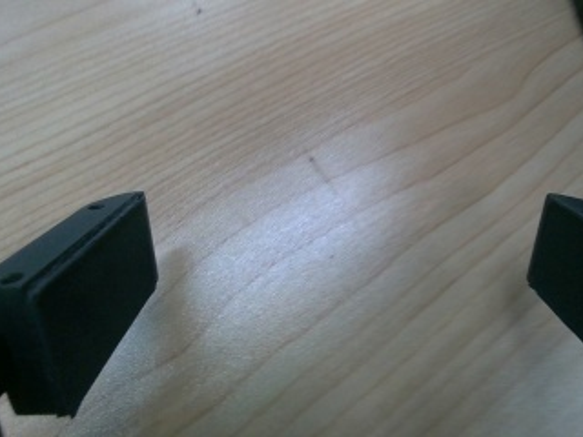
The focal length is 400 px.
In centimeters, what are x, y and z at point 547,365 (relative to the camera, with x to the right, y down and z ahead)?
(6.9, 4.0, 10.2)

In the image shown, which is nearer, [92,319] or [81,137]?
[92,319]

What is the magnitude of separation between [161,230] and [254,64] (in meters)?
0.063

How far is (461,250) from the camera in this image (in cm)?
11.2

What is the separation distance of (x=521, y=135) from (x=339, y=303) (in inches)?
3.28

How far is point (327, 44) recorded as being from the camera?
137 millimetres

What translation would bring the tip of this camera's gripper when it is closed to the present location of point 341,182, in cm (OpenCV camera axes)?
(0.3, -0.6, 1.2)

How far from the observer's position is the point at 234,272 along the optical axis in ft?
0.361

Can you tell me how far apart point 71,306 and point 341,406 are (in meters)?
0.067

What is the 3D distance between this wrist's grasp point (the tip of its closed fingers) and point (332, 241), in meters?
0.013

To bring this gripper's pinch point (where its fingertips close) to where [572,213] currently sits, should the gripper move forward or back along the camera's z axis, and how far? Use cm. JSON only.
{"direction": "back", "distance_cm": 3.1}

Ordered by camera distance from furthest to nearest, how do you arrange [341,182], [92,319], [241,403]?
[341,182], [241,403], [92,319]

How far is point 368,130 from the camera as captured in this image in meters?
0.126

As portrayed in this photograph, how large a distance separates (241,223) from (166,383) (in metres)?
0.045

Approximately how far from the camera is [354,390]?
3.93 inches

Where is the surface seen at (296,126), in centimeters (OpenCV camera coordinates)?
(0.2, -2.9, 12.6)

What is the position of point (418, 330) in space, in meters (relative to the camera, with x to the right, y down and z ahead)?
(0.034, 0.030, 0.105)

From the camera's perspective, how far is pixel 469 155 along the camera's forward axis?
123 mm

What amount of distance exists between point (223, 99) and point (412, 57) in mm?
67

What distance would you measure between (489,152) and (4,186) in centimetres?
14.6

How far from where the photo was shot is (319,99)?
130 mm

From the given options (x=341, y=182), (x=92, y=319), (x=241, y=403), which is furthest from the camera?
(x=341, y=182)

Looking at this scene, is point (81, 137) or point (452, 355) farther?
point (81, 137)

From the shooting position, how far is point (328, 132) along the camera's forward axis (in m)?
0.125

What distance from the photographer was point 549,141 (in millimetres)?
125

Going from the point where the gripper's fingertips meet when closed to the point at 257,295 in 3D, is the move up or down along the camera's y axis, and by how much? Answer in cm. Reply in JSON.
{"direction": "down", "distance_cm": 2.6}

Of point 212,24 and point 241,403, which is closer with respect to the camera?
point 241,403
